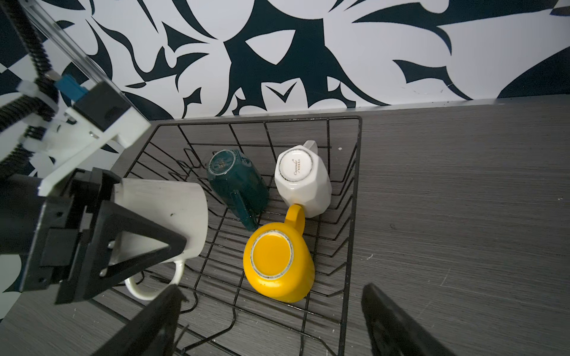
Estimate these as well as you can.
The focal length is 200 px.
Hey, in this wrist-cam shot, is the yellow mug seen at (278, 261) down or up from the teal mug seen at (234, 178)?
down
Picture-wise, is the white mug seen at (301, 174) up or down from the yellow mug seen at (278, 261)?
up
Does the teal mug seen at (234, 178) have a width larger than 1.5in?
yes
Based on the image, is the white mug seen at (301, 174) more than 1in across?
yes
